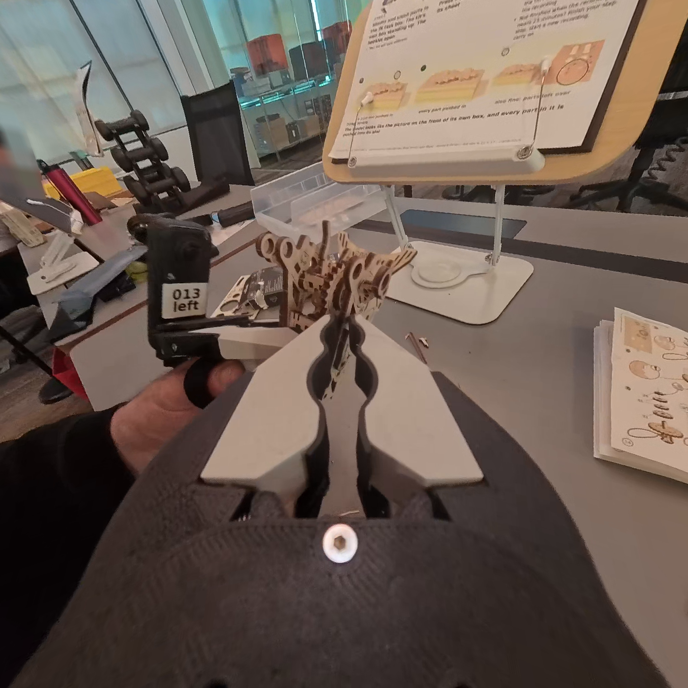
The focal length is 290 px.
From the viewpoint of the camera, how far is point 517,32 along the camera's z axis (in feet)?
0.918

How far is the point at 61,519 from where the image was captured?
0.736 ft

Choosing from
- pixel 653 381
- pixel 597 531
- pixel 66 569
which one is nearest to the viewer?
pixel 597 531

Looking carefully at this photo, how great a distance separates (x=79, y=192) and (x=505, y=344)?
1.597m

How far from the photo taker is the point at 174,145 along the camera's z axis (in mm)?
4224

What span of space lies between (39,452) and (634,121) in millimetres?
548

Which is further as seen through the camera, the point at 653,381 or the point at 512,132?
the point at 512,132

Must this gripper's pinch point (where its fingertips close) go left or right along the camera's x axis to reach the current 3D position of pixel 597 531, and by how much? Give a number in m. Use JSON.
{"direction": "right", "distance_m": 0.175}

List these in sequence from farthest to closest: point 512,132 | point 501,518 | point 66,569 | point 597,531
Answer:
1. point 512,132
2. point 66,569
3. point 597,531
4. point 501,518

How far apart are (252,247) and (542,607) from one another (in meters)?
0.751

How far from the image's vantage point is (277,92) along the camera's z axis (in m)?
4.455

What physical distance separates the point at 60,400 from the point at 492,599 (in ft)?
6.937

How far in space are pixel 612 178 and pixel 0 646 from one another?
3.102 metres

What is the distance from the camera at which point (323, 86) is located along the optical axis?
472.3 cm

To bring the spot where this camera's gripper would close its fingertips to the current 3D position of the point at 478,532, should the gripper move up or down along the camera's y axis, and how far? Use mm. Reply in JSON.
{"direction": "down", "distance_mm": 50}

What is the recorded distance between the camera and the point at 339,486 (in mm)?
258

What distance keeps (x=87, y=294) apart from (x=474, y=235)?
30.19 inches

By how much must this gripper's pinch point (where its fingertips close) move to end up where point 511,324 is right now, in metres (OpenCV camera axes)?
(0.205, -0.010, 0.202)

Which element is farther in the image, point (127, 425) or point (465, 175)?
point (465, 175)

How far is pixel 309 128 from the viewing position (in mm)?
4905

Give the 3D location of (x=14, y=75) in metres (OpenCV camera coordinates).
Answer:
(-3.557, -2.895, 3.116)

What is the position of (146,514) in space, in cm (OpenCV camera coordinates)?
(-3.9, 3.3, 5.7)

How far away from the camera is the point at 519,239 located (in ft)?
1.599

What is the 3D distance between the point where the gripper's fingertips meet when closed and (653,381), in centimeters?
28.6

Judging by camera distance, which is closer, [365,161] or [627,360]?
[627,360]

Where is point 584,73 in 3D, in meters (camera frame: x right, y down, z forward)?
(0.209, -0.234, 0.250)

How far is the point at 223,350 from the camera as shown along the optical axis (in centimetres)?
17.5
